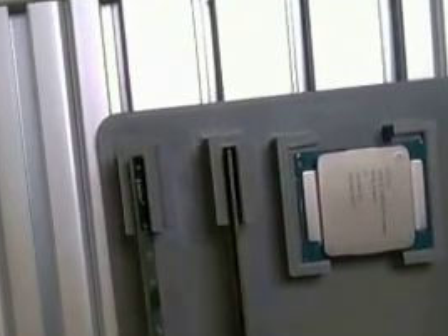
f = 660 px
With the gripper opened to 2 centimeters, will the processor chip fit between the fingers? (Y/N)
N
